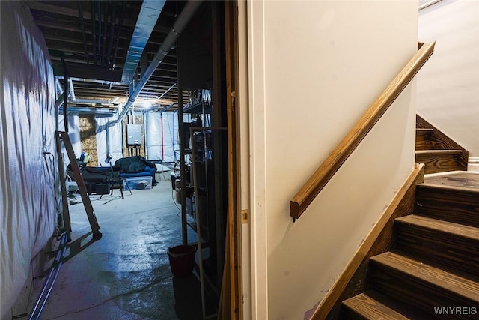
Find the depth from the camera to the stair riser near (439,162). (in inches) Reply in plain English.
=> The stair riser near (439,162) lies at roughly 106.9 inches from the camera.
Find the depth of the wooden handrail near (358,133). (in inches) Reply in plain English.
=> The wooden handrail near (358,133) lies at roughly 66.2 inches from the camera.
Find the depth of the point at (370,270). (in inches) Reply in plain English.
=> The point at (370,270) lies at roughly 72.4 inches from the camera.
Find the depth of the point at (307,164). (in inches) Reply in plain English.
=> The point at (307,164) lies at roughly 66.1 inches from the camera.
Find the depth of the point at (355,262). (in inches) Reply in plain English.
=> The point at (355,262) lies at roughly 71.4 inches from the camera.
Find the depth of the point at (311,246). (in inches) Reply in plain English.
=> The point at (311,246) lies at roughly 67.8 inches from the camera.
